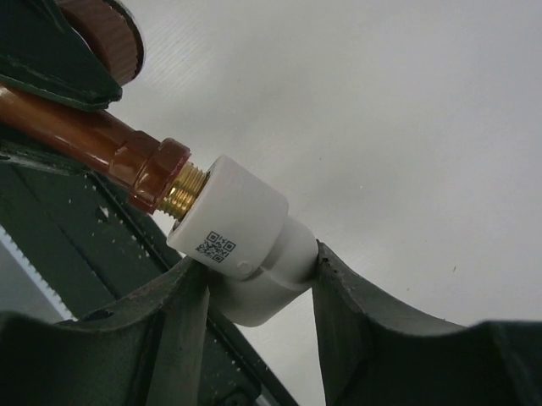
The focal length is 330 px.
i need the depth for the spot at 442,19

Estimated at 32.7 centimeters.

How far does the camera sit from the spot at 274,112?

34.6 centimeters from the camera.

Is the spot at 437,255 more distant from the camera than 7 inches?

yes

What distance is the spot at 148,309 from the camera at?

Around 7.7 centimeters.

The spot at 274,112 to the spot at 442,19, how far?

I get 19.0 centimeters.

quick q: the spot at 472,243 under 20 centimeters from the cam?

no

